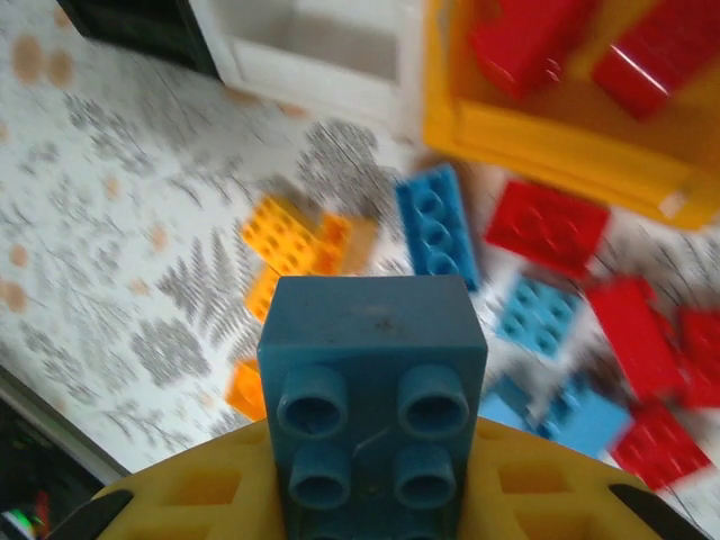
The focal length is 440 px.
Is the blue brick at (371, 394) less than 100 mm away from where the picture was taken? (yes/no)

yes

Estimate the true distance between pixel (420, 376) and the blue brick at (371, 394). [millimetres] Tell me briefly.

Roughly 9 mm in a straight line.

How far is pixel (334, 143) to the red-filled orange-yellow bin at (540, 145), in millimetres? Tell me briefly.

Somewhere around 121 mm.

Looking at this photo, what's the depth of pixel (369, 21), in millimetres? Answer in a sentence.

The camera is 237 mm from pixel (369, 21).

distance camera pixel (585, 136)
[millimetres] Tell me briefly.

Around 167 mm.

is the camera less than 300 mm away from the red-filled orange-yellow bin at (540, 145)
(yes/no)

yes

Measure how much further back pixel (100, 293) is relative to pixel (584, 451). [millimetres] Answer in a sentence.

Pixel (100, 293) sits 154 mm further back.

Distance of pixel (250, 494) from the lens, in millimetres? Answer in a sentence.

It's about 63 mm away.

